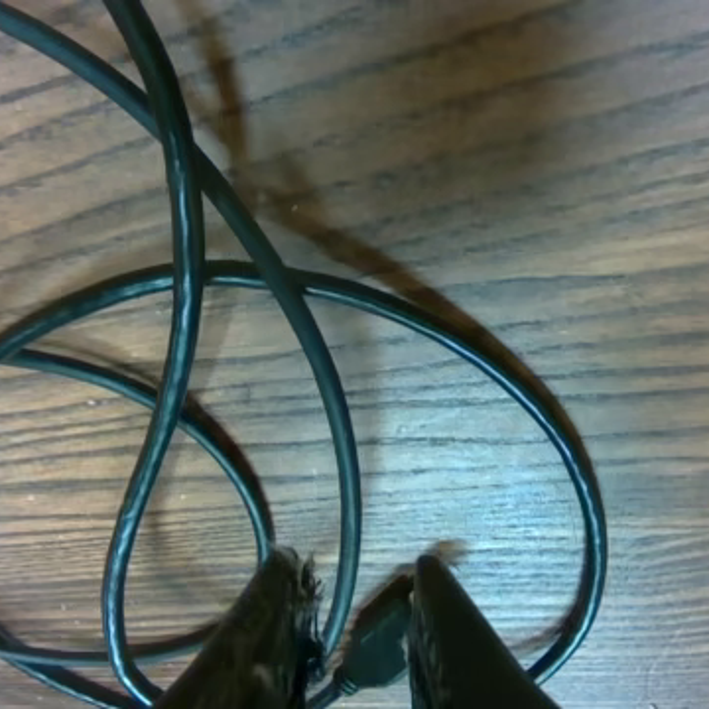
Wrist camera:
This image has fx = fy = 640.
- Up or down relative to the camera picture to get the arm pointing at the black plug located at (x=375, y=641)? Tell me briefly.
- Down in the wrist-cam view.
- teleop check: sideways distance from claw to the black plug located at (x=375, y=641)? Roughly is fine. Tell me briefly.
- Maybe 1 millimeter to the right.
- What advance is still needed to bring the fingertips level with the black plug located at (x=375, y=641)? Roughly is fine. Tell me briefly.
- Roughly 46 millimeters.
